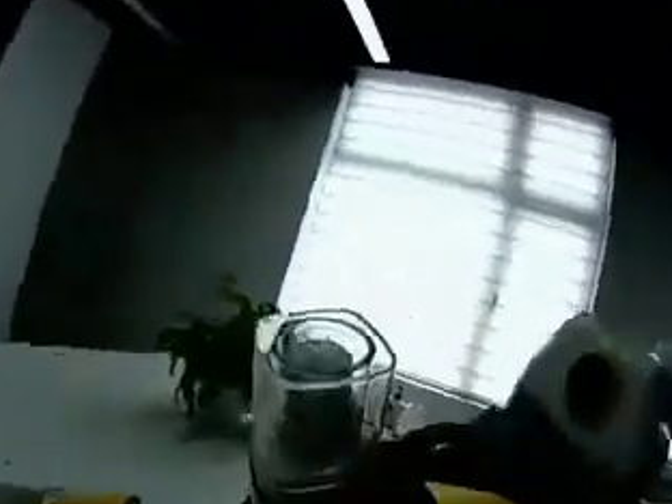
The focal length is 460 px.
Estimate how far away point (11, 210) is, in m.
2.650
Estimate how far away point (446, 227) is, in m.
2.476
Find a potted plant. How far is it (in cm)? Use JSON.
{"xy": [207, 347], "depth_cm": 113.0}
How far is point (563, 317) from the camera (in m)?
2.125
